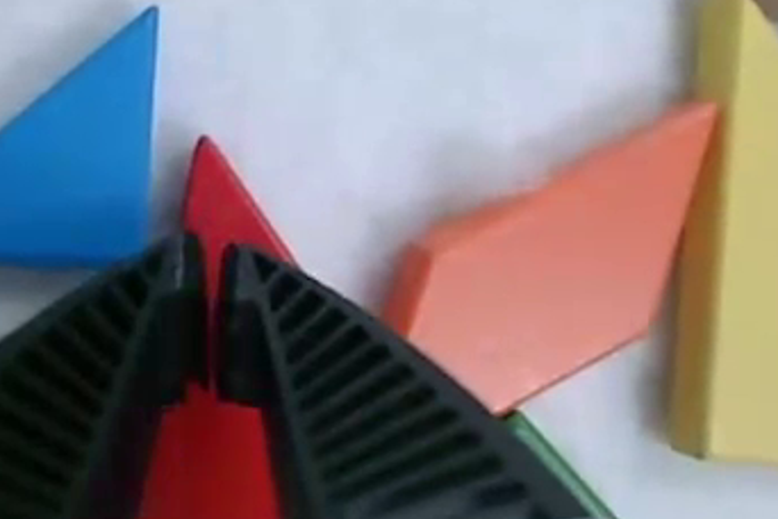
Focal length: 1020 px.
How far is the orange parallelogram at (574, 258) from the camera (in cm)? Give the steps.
Physical span: about 2.5 cm
Endpoints: (534, 187), (623, 346)
Span in the image = sqrt((623 - 534)^2 + (346 - 187)^2) = 182 px
Distance from the camera = focal length * physical span / span in the image = 1020 * 2.5 / 182 = 14.0 cm
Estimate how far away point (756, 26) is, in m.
0.147
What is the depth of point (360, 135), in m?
0.144
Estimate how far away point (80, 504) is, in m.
0.086
